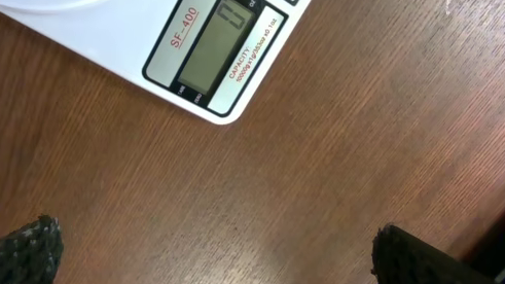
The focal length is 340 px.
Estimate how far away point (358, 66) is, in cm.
20.9
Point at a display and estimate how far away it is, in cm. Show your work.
Pixel: (230, 20)
Endpoints: (189, 87), (240, 5)
Apparent size = √((240 − 189)² + (87 − 5)²) = 97 px
Real size ≈ 5.1 cm
Distance from the camera = focal length × real size ÷ apparent size = 340 × 5.1 ÷ 97 = 17.9 cm
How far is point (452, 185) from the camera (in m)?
0.238
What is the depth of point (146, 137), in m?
0.215
